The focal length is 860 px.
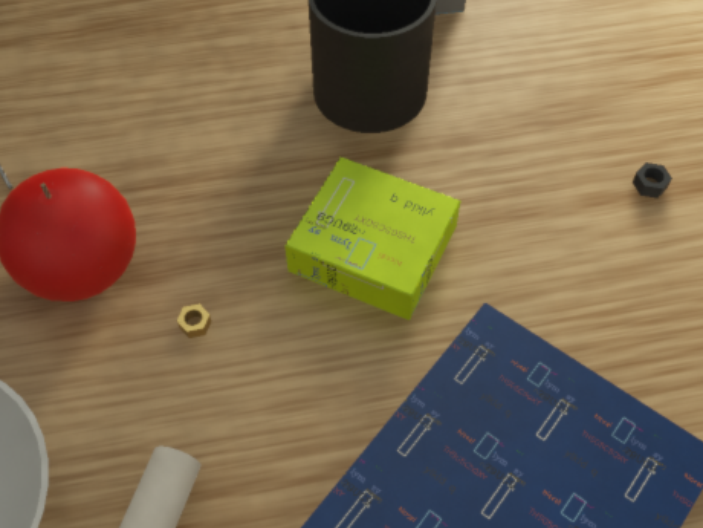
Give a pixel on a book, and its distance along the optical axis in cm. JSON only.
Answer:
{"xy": [489, 508], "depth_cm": 42.1}

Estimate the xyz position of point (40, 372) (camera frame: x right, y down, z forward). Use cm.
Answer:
(-17.1, 6.0, 47.6)

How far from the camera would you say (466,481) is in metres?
0.429

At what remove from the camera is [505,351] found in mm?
468

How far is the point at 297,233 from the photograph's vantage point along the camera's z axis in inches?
19.35

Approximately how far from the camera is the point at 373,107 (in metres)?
0.550

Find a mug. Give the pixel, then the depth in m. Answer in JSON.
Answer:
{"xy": [372, 65], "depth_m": 0.519}

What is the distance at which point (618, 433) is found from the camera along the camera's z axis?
1.451 feet

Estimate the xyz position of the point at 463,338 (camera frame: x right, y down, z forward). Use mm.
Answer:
(62, 41, 472)

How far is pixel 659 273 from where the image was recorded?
50.9cm

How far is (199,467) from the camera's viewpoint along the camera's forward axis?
17.00 inches

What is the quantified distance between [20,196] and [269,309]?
0.485 feet

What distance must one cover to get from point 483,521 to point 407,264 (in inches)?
5.62

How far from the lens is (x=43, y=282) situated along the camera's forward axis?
1.501 ft
